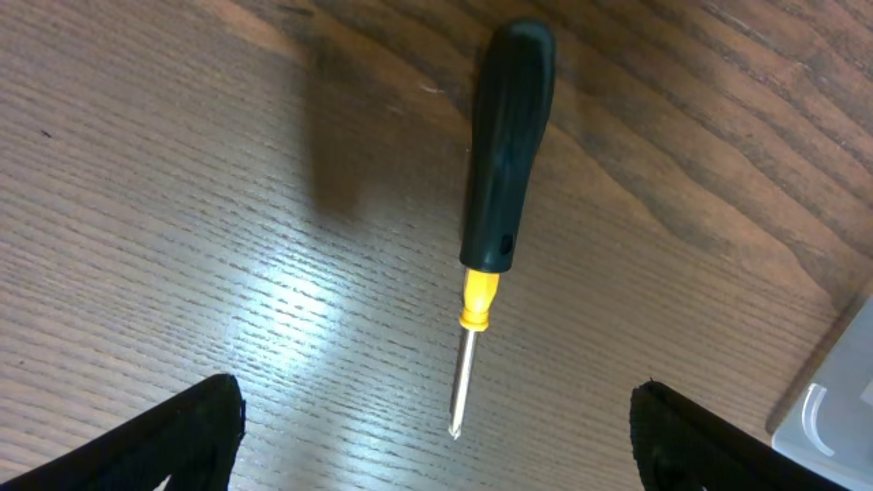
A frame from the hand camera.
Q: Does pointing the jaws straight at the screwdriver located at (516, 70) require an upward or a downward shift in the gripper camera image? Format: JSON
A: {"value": "up"}
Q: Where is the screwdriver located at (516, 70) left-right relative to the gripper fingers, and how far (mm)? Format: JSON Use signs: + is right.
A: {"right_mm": 22}
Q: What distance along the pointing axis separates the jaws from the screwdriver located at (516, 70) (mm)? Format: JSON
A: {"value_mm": 64}
